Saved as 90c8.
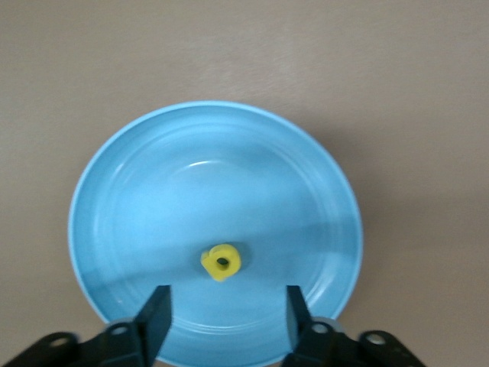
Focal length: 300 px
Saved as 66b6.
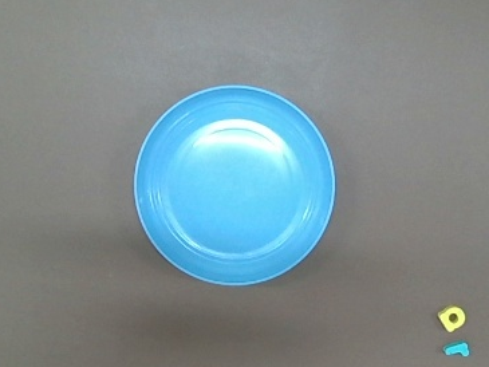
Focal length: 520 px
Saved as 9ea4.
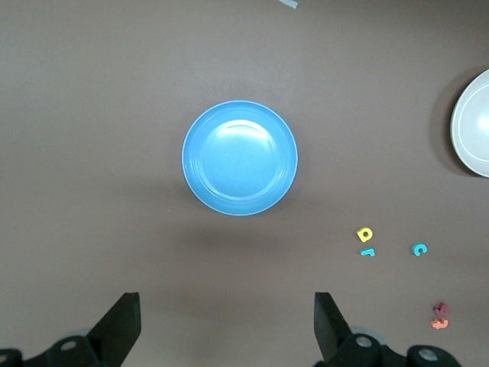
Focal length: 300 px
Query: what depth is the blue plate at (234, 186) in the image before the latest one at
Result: about 53.2 cm
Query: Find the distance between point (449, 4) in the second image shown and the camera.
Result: about 53.0 cm
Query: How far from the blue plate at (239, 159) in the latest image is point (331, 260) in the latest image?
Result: about 26.5 cm
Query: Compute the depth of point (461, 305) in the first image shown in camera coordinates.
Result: about 23.3 cm
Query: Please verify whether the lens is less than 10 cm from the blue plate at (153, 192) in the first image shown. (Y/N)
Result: N
